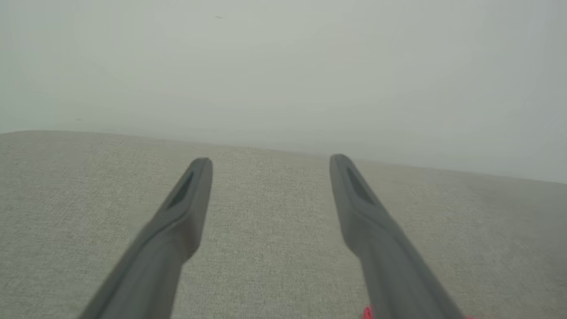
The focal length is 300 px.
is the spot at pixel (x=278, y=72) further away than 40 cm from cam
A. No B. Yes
B. Yes
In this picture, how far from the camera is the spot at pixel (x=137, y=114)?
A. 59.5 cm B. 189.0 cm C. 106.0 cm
A. 59.5 cm
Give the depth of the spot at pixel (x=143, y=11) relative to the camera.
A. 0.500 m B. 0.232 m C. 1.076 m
A. 0.500 m
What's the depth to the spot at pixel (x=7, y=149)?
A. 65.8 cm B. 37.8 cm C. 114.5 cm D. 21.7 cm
B. 37.8 cm
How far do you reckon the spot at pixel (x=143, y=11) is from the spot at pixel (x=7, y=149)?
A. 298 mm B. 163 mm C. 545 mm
A. 298 mm
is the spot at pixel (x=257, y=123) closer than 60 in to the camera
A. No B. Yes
B. Yes
